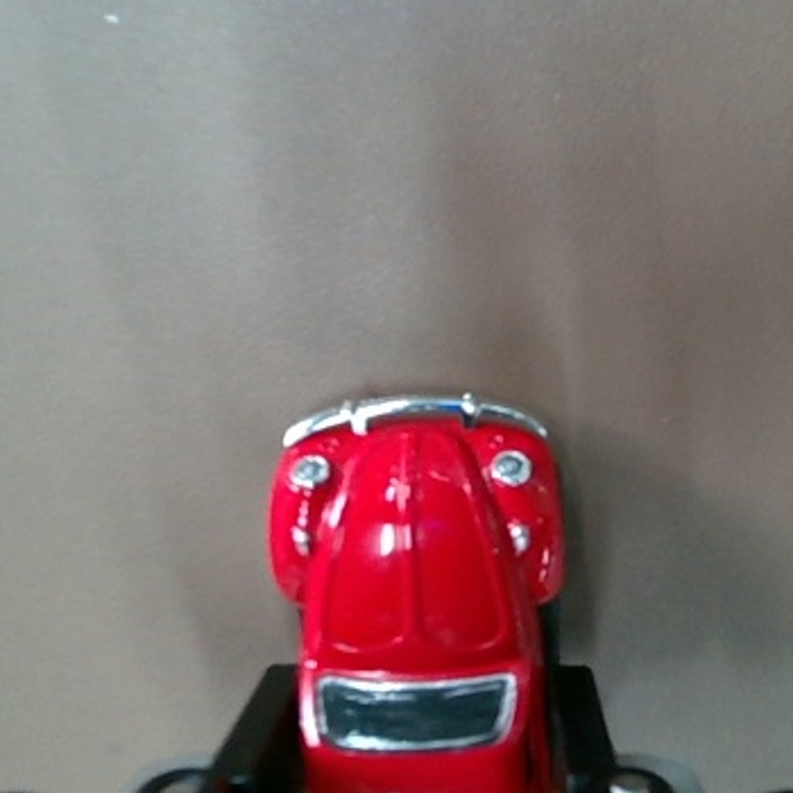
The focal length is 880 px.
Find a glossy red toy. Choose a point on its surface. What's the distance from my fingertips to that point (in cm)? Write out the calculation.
Where the fingertips would meet: at (427, 711), depth ≈ 16.4 cm
Glossy red toy: at (413, 504), depth ≈ 12.5 cm
Ahead = object depth - fingertip depth = 12.5 - 16.4 = -3.9 cm
Right of the fingertips ≈ 0.0 cm
Down from the fingertips ≈ -4.4 cm
Distance = √(ahead² + right² + down²) = √((-3.9)² + 0.0² + (-4.4)²) = 5.9 cm
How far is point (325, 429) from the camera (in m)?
0.150
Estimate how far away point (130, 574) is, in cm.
16.4
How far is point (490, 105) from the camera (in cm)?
13.8
